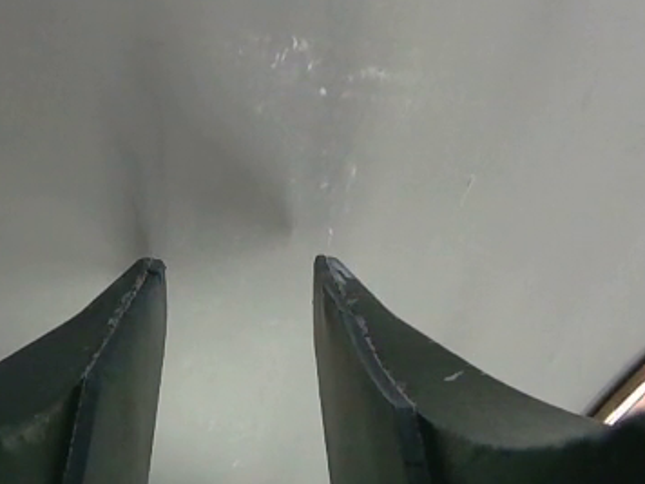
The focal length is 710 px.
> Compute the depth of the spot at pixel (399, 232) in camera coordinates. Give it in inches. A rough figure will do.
The depth is 7 in.
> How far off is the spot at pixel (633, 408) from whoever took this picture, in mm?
The spot at pixel (633, 408) sits about 234 mm away.
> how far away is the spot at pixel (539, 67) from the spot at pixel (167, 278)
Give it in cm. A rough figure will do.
It comes to 9 cm.
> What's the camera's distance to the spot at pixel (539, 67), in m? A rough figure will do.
About 0.16 m from the camera.
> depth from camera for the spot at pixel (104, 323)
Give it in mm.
Approximately 105 mm.
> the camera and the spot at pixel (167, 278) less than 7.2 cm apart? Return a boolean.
false
